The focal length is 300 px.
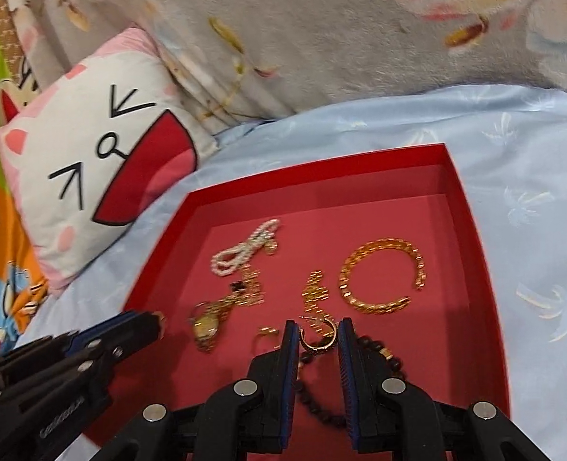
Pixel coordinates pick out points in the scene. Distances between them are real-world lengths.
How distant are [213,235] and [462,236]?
9.03 inches

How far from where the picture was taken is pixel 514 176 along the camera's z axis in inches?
7.36

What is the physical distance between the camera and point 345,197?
0.249 metres

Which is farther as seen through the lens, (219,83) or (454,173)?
(219,83)

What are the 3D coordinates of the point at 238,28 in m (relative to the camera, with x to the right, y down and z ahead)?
(-0.066, -0.263, 0.320)

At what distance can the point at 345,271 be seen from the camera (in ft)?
0.660

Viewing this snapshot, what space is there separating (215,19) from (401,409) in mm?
432

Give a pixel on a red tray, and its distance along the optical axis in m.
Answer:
(476, 242), 0.128 m

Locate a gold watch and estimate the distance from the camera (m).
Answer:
(207,326), 0.202 m

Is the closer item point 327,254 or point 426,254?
point 426,254

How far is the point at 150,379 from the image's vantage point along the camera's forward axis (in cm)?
20.2

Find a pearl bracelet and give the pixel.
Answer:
[245, 248]

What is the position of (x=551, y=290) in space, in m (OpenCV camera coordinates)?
(0.164, 0.033, 0.126)

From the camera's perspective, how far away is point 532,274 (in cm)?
14.0

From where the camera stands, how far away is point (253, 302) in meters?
0.218

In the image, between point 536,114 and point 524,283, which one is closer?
point 524,283

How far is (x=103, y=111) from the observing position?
350mm

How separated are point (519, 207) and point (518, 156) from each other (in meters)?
0.051

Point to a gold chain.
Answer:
(315, 291)

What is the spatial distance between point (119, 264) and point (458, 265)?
15.01 inches

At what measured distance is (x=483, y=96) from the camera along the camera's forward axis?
239 mm

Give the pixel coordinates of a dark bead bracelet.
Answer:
(317, 401)

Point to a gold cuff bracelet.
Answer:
(381, 275)
